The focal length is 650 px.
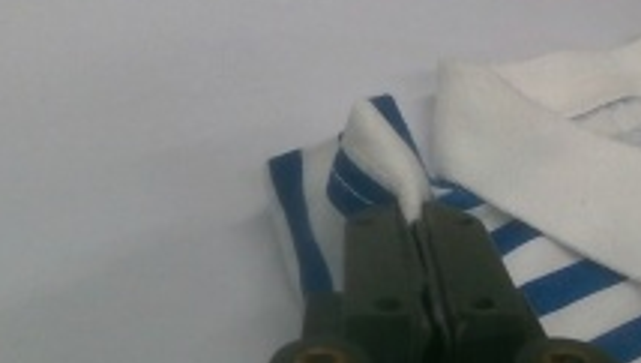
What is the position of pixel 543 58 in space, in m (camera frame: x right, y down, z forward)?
(0.072, -0.039, 0.210)

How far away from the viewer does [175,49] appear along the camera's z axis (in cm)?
18.5

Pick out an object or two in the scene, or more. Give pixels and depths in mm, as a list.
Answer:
- white collar (594, 151): 178 mm

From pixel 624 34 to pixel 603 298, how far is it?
0.435 feet

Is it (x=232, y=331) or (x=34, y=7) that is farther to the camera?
(x=34, y=7)

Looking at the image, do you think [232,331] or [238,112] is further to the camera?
[238,112]

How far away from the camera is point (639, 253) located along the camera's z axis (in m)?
0.164

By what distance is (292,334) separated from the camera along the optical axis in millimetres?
140

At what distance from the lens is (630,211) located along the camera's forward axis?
17.0 cm

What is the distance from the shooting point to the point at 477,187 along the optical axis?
0.169m

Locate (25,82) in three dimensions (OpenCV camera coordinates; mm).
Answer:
(-73, -24, 166)

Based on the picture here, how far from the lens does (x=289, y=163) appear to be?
0.164 meters

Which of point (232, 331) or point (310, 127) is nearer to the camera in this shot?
point (232, 331)

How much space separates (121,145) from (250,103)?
37mm

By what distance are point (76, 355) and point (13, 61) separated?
0.082m

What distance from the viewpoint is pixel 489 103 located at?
6.99 inches

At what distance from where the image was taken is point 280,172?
16.2 cm
